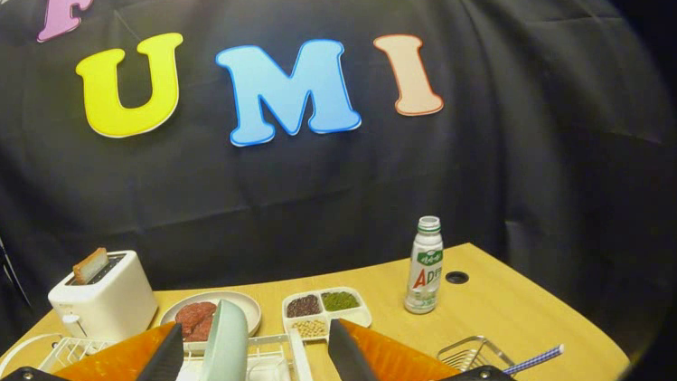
(1) Give the depth of pixel (x=59, y=337) relative to the camera. [centimeters]
Solution: 31.8
(2) Ranking pixel (x=314, y=71) and pixel (x=299, y=351) by distance from the camera, which comes out farther?
Solution: pixel (x=314, y=71)
(3) Which one is more distant from the lens: pixel (x=488, y=196) or pixel (x=384, y=91)?
Solution: pixel (x=488, y=196)
(4) What depth does the camera see pixel (x=68, y=183) at? [centimeters]
Solution: 53.7
(5) What's the camera depth reading for pixel (x=300, y=42)? [centimeters]
Solution: 71.9
(6) I want to know how far pixel (x=299, y=351) is from pixel (x=59, y=337). [centimeters]
Solution: 53.6
(7) Compute the norm of the vector from pixel (x=314, y=71) to pixel (x=384, y=91). [centimeters]
Solution: 20.8
